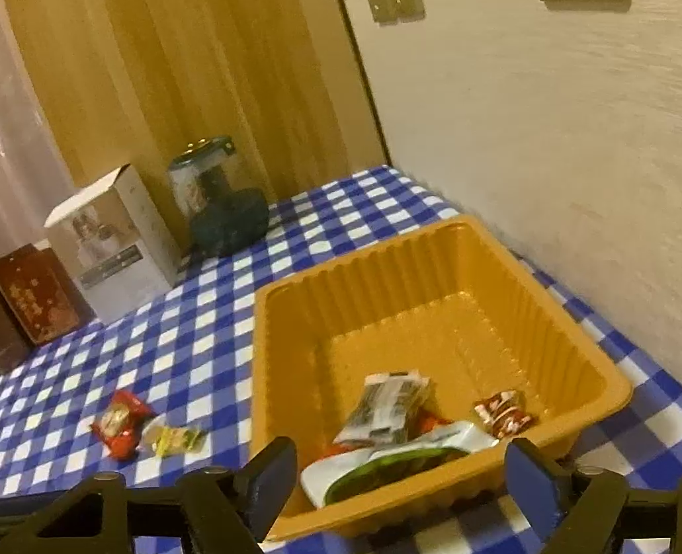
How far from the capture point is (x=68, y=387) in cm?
57.9

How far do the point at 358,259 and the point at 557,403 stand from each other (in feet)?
0.723

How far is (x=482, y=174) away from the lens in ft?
1.640

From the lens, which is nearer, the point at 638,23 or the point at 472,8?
the point at 638,23

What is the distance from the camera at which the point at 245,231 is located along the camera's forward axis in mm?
714

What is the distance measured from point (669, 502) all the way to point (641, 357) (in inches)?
11.34

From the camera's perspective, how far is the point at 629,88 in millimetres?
238

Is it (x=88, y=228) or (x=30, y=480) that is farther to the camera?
(x=88, y=228)

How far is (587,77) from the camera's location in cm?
27.2

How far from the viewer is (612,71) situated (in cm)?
24.5

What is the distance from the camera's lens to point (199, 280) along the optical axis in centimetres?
69.3

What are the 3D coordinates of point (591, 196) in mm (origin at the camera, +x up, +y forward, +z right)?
(62, 321, 177)

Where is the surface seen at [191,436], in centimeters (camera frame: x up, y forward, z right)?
(-13.5, 40.3, -13.3)

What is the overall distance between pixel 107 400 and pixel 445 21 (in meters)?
0.541

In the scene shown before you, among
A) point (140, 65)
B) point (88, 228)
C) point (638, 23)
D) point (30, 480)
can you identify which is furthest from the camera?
point (140, 65)

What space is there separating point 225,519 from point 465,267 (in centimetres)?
39.5

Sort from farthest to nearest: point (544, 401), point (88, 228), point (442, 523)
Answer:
1. point (88, 228)
2. point (544, 401)
3. point (442, 523)

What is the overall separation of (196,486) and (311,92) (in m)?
0.761

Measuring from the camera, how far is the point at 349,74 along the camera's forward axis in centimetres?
76.6

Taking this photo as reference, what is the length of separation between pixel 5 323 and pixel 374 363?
0.651m

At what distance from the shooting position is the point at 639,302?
305 mm

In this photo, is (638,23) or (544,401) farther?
(544,401)

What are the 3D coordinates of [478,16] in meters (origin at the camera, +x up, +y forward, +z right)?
(0.224, 0.367, 0.108)
